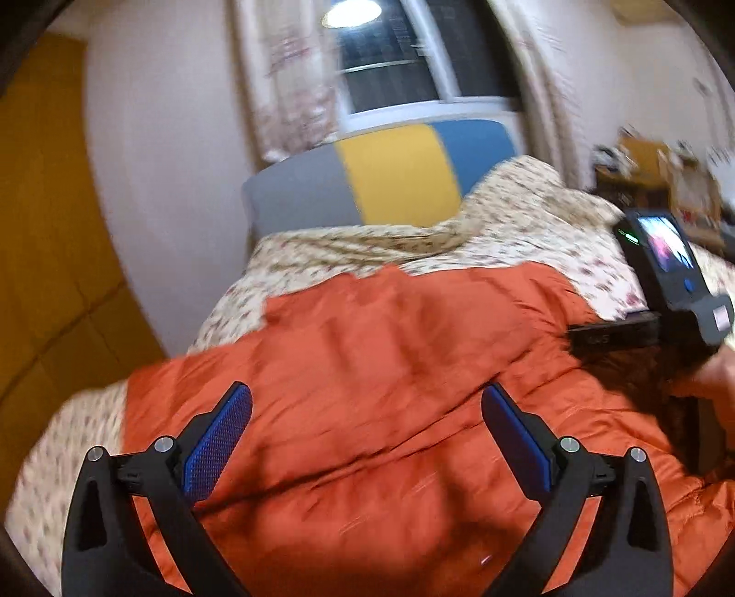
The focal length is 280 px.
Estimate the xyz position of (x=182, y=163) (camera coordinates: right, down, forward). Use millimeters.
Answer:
(-876, -681, 1001)

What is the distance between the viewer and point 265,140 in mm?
946

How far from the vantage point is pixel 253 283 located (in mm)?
762

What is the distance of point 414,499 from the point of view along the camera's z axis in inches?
5.42

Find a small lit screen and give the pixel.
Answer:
(666, 248)

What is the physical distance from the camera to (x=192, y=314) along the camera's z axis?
1329mm

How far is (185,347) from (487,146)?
184.2 centimetres

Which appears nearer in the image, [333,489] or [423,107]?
[333,489]

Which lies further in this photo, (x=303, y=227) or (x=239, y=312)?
(x=303, y=227)

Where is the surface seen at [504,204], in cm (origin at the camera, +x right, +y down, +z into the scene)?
(52.7, -39.9, 95.1)

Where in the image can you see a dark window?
[400,60]

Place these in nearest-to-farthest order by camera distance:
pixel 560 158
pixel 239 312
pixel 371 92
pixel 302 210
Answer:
pixel 239 312 → pixel 302 210 → pixel 560 158 → pixel 371 92

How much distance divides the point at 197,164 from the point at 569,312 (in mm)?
1434

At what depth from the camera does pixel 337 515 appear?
13.8 cm

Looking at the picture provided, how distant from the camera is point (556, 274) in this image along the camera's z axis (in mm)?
305

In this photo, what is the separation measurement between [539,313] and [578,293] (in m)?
0.079

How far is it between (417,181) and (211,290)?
3.615ft

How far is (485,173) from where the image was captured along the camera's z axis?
955 mm

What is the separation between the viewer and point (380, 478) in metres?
0.158
